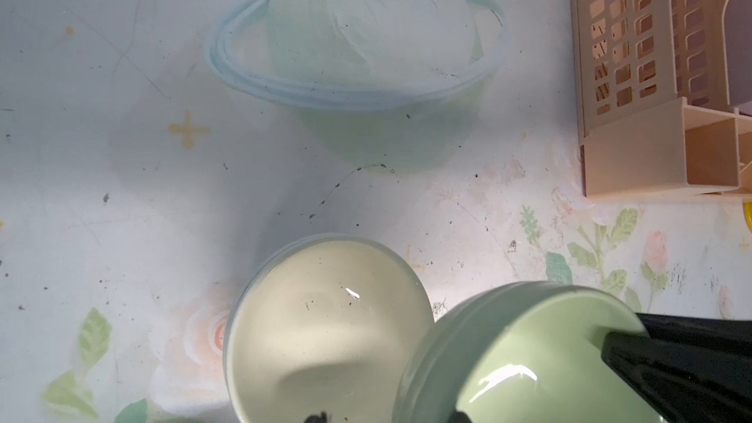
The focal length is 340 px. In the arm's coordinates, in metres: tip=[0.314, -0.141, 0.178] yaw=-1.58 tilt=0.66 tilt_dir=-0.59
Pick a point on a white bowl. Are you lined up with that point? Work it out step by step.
White bowl: pixel (331, 320)
Going straight down, the gripper lands at: (300, 318)
Offset right in the picture: about 0.022 m
Offset up in the picture: about -0.004 m
Picture right, in the arm's axes = (cos(yaw), sin(yaw)) = (cos(-1.58), sin(-1.58)) = (-0.009, -1.000)
Picture up, in the arm's axes = (-sin(yaw), cos(yaw)) = (1.000, -0.009)
Move = offset right * picture right + offset up * picture up = 0.022 * (-0.009, -1.000) + (-0.004) * (1.000, -0.009) = (-0.004, -0.022) m
Goal = tip + move = (0.314, -0.141) + (-0.004, -0.022) = (0.310, -0.163) m
Distance to move = sqrt((-0.004)^2 + (-0.022)^2) = 0.022 m
Lined up (within 0.02 m)? 0.022 >= 0.02, so no
